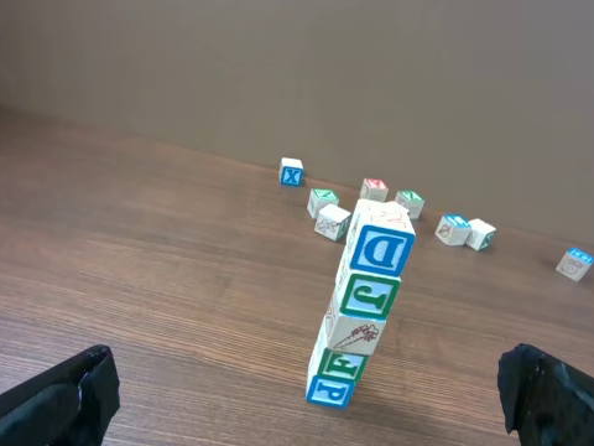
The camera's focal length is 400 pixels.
Along the gripper's pointing direction, would the pale wooden cube at (323, 197) lie beyond a 40 inches advance? Write 1 for yes and 0 for no.
0
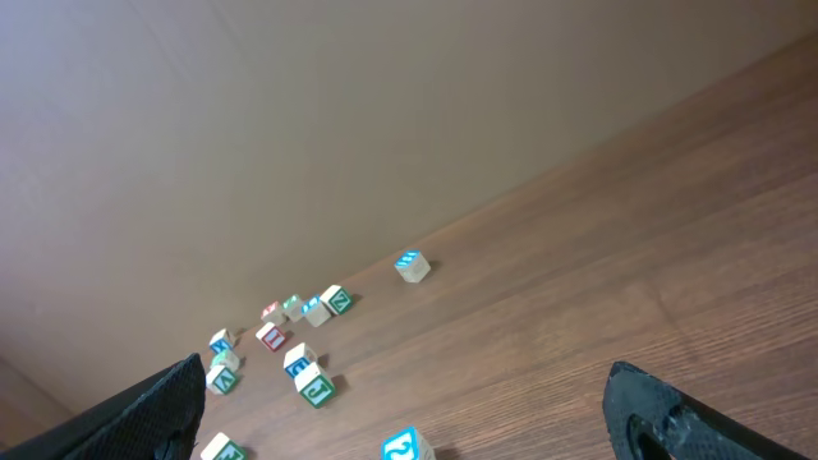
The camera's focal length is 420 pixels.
Along the gripper's pointing direction, would the pale cube at (413, 267) lie beyond a 8 inches advance? Write 1 for yes and 0 for no.
1
